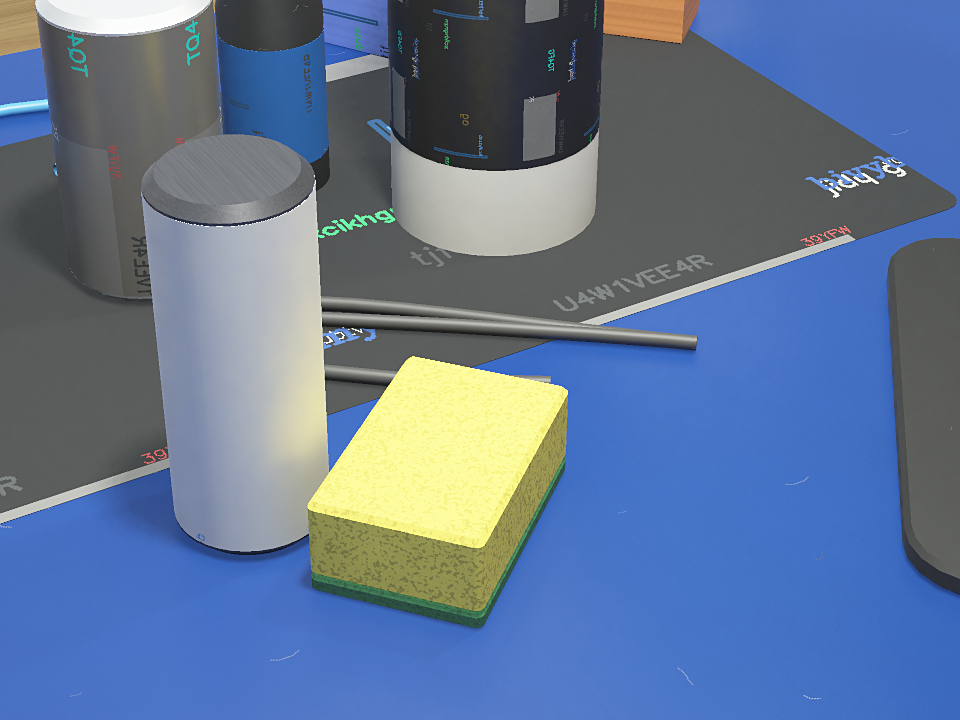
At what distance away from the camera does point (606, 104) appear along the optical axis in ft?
3.089

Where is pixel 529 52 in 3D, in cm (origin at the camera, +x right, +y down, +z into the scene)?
(1.9, -12.0, 77.7)

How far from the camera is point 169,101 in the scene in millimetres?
748

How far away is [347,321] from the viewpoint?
778mm

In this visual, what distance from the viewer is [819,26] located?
1.015 metres

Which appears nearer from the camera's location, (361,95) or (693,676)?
(693,676)

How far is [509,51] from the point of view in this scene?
2.543ft

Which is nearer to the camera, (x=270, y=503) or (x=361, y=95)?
(x=270, y=503)

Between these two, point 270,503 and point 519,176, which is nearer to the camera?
point 270,503

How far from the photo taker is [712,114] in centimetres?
93.3

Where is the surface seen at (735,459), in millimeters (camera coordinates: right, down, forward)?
(91, 35, 712)

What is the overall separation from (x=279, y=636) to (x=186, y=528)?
0.057 metres

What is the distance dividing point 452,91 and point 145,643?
0.880 ft

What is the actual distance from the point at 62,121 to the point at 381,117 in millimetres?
206

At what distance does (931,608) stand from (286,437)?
21.5 cm

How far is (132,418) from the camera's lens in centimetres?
73.1

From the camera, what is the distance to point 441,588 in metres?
0.632
